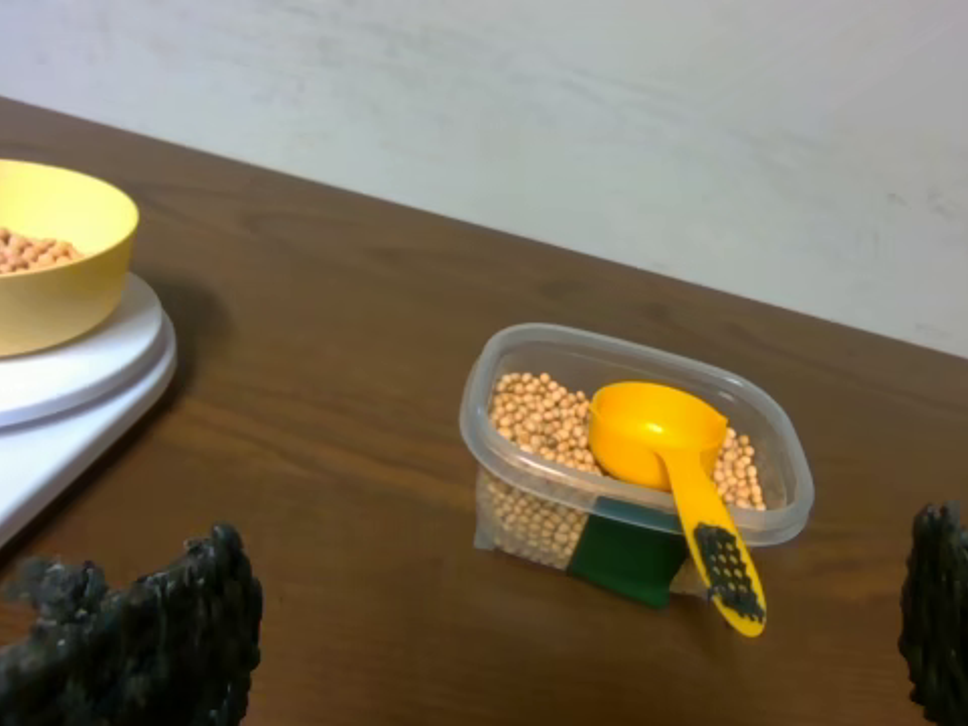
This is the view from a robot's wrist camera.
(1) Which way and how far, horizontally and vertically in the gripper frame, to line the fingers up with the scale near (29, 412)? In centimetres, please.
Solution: 21.9 cm left, then 5.8 cm down
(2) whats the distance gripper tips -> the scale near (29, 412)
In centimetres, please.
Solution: About 27.6 cm
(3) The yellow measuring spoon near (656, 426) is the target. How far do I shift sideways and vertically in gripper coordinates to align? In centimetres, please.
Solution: 4.1 cm right, then 8.6 cm down
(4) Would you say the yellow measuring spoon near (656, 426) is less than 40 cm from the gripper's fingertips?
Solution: Yes
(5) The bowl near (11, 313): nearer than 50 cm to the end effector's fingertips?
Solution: Yes
